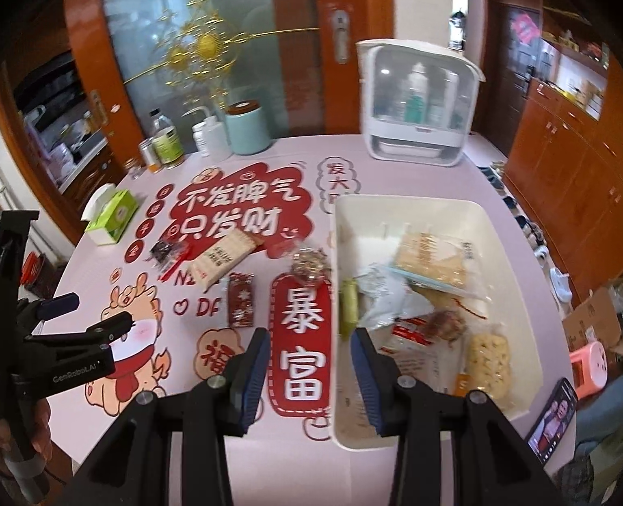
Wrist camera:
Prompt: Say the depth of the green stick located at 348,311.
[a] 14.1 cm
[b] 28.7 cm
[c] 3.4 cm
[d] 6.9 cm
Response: [b] 28.7 cm

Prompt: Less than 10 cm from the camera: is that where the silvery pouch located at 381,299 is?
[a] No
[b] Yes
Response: [a] No

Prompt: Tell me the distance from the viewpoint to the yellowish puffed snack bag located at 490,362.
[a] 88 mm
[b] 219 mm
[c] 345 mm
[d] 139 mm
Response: [b] 219 mm

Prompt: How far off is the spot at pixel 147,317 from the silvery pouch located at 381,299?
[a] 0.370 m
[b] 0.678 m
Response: [a] 0.370 m

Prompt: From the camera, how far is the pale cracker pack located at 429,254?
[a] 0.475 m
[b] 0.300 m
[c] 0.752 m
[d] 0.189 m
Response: [b] 0.300 m

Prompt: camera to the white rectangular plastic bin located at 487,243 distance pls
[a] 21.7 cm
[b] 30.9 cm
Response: [b] 30.9 cm

